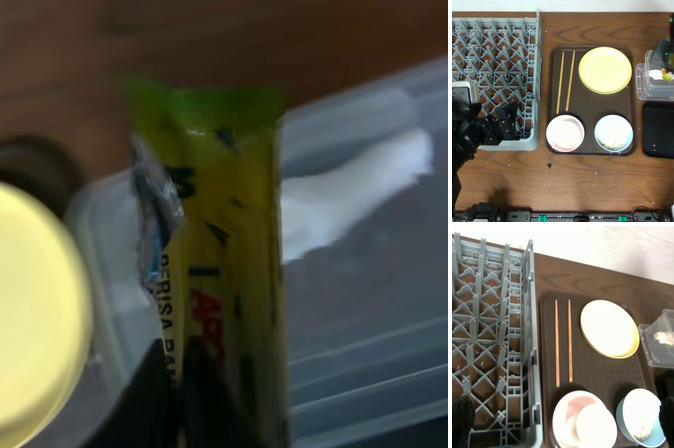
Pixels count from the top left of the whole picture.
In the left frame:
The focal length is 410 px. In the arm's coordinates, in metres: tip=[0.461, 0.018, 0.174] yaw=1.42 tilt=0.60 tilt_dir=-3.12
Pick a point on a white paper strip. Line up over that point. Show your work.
White paper strip: at (349, 192)
Spot straight below the gripper: (202, 320)
Gap right in the picture: about 0.092 m
Gap up in the picture: about 0.081 m
Picture right, in the arm's axes = (cos(yaw), sin(yaw)) = (cos(1.42), sin(1.42)) = (0.150, 0.989)
Picture up, in the arm's axes = (-sin(yaw), cos(yaw)) = (-0.989, 0.150)
Move = gap right * picture right + gap up * picture up = 0.092 * (0.150, 0.989) + 0.081 * (-0.989, 0.150) = (-0.066, 0.103) m
Goal = tip + move = (0.461, 0.018) + (-0.066, 0.103) = (0.395, 0.121) m
Distance to move = sqrt((-0.066)^2 + 0.103^2) = 0.122 m
Lined up to begin with (within 0.02 m)? 0.122 >= 0.02, so no
